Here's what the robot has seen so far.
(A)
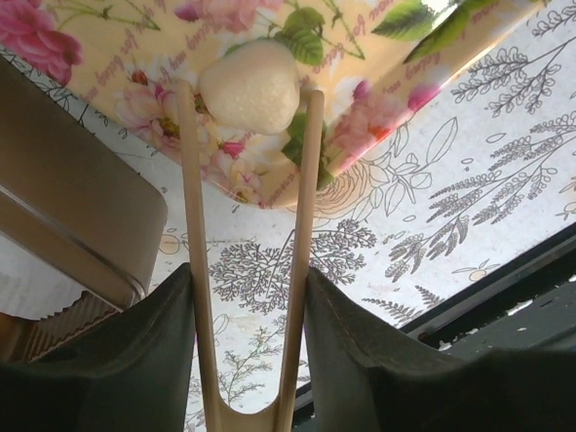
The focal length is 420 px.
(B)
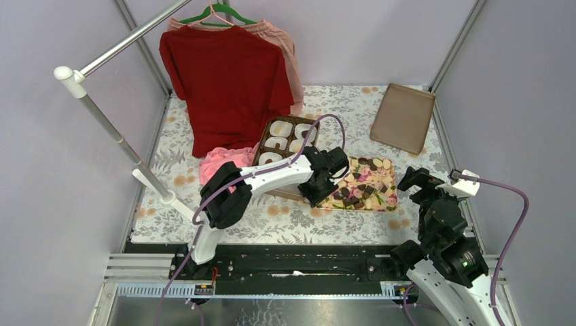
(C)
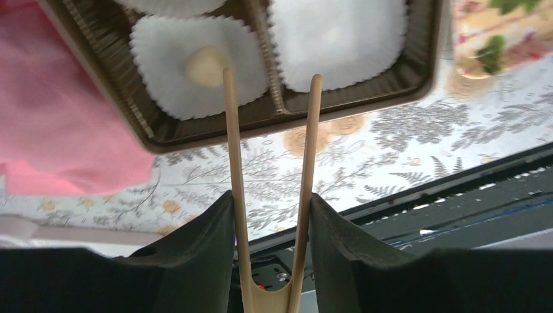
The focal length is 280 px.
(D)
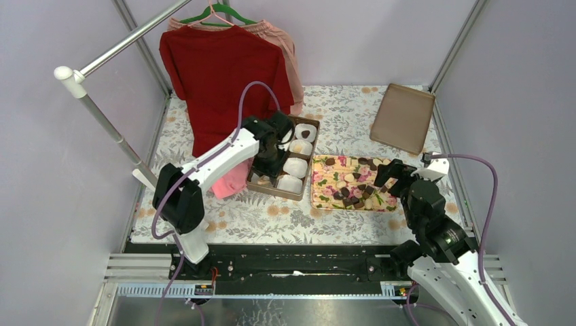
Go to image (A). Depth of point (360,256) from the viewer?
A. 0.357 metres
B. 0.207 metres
B. 0.207 metres

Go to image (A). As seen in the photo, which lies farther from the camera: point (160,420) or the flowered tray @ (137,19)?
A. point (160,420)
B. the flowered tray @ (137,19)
B. the flowered tray @ (137,19)

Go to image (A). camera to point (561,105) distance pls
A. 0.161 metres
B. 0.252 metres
A. 0.161 metres

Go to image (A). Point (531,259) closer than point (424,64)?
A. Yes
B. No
B. No

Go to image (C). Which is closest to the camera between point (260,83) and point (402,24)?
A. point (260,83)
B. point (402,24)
B. point (402,24)

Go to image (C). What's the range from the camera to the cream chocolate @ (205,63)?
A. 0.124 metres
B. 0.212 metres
B. 0.212 metres

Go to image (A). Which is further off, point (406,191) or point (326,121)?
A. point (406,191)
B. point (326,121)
A. point (406,191)

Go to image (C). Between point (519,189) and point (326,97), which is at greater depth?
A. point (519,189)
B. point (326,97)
A. point (519,189)

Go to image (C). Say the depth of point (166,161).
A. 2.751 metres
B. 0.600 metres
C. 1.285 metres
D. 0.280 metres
D. 0.280 metres

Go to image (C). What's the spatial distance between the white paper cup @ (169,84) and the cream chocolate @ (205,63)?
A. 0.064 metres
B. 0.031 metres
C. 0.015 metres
B. 0.031 metres

